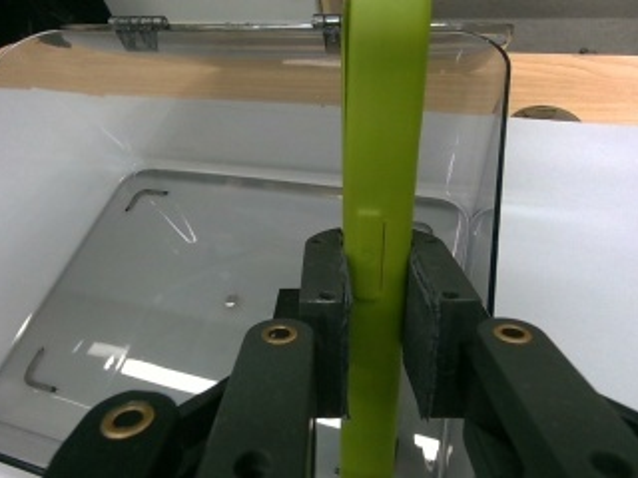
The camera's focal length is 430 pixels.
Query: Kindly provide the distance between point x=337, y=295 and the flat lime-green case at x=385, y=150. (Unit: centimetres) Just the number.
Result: 3.0
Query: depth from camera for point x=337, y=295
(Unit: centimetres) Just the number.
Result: 7.8
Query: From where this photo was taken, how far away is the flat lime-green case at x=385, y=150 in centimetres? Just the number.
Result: 8.4
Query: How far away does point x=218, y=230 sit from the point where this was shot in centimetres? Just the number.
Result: 25.5
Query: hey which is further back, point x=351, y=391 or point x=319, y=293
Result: point x=351, y=391
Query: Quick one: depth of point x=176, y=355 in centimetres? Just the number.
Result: 21.5
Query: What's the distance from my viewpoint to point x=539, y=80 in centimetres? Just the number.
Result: 30.7
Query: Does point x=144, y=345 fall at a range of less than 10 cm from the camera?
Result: no
